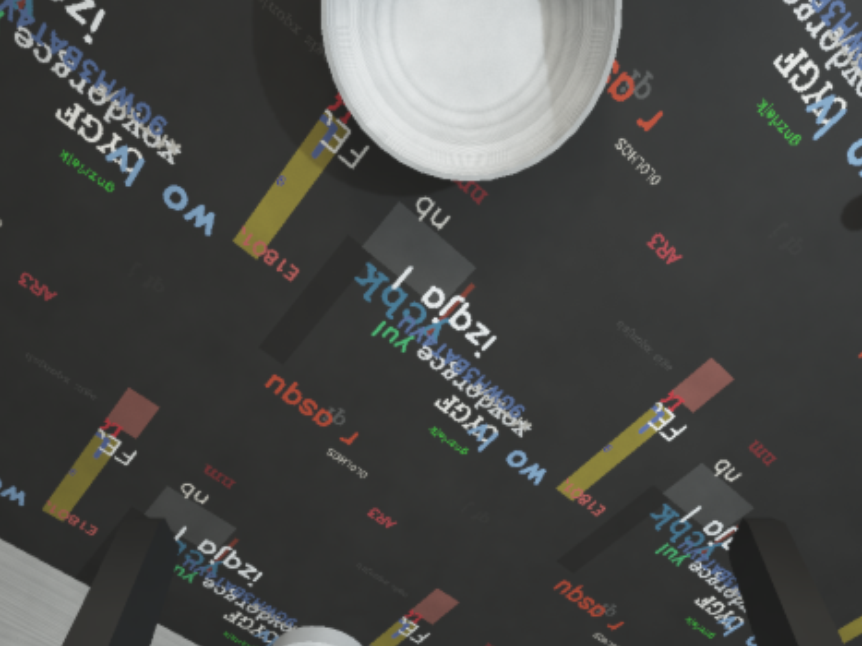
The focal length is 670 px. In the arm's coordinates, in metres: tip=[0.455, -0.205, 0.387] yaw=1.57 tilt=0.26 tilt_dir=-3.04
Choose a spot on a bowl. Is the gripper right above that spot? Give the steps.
Bowl: at (471, 56)
Going straight down, the gripper lands at: (468, 172)
Gap right in the picture ≈ 0.001 m
Gap up in the picture ≈ 0.061 m
Picture right, in the arm's axes = (cos(yaw), sin(yaw)) = (cos(1.57), sin(1.57)) = (0.001, 1.000)
Picture up, in the arm's axes = (-sin(yaw), cos(yaw)) = (-1.000, 0.001)
Move = gap right × picture right + gap up × picture up = 0.001 × (0.001, 1.000) + 0.061 × (-1.000, 0.001) = (-0.061, 0.001) m
Target = tip + move = (0.455, -0.205) + (-0.061, 0.001) = (0.394, -0.204) m
Length of the move = √((-0.061)² + 0.001²) = 0.061 m
Lined up (within 0.02 m)? 0.061 ≥ 0.02, so no
